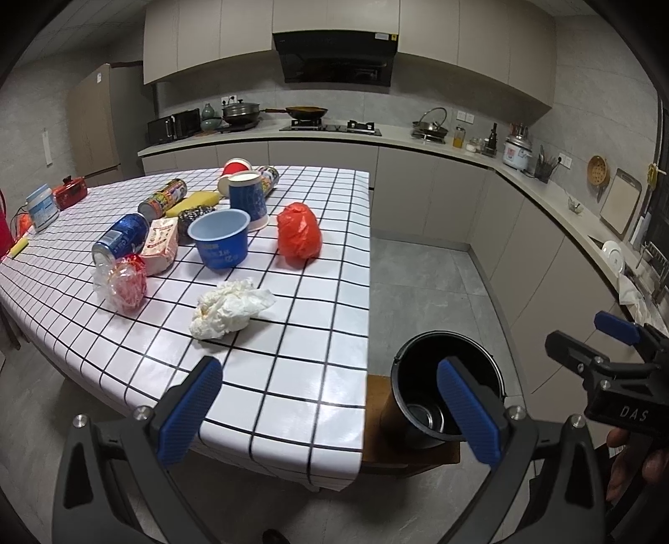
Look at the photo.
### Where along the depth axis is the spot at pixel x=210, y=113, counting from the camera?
The range from the camera to the spot at pixel x=210, y=113 is 69.9 inches.

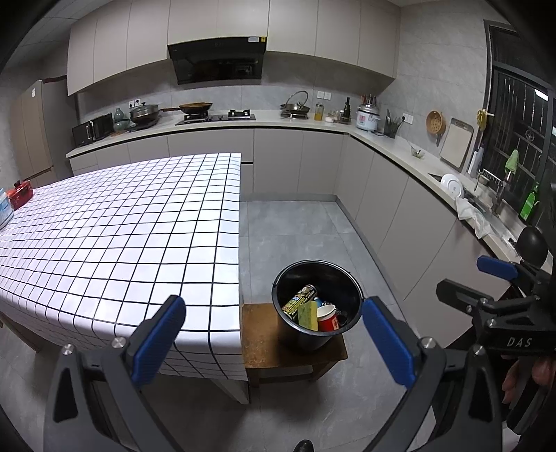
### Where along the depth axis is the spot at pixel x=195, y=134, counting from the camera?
The range from the camera to the spot at pixel x=195, y=134 is 62.7 inches.

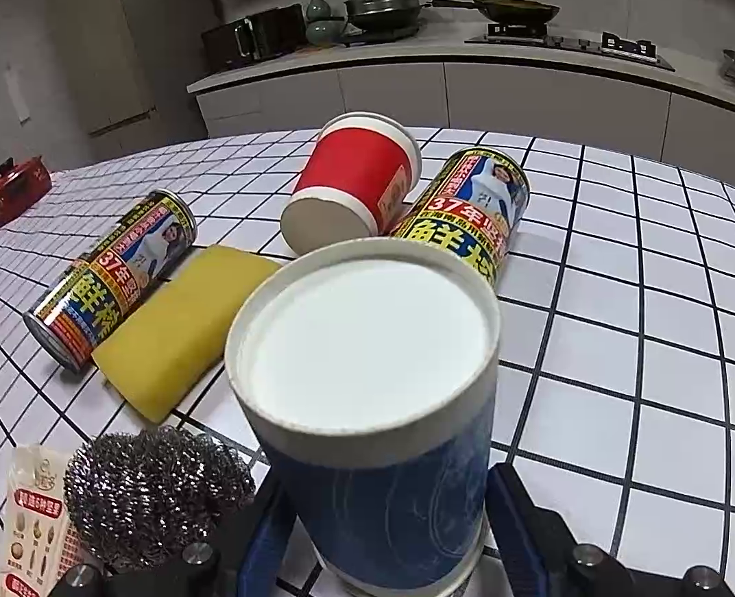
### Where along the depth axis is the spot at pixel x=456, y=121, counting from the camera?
The range from the camera to the spot at pixel x=456, y=121 is 56.6 inches.

